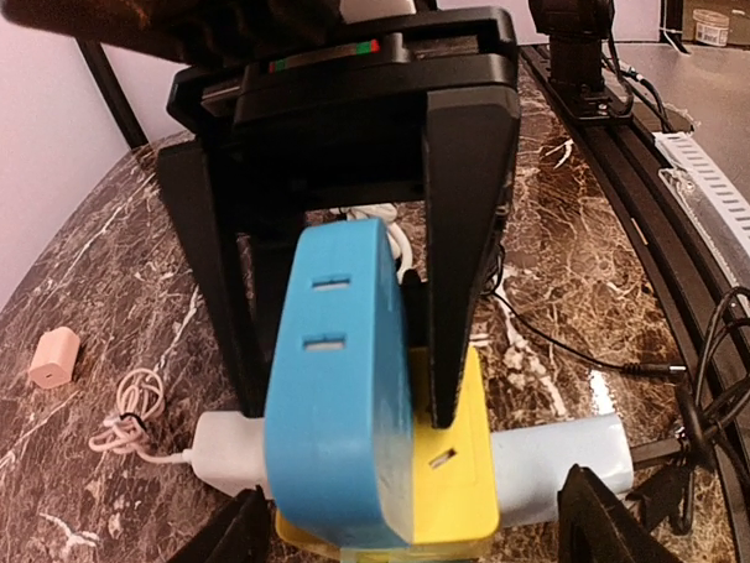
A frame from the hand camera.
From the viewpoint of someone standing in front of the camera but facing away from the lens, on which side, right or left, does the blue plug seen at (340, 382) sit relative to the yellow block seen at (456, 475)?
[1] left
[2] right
1

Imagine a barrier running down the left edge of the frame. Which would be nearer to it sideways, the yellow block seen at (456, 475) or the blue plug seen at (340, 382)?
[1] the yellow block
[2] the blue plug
2

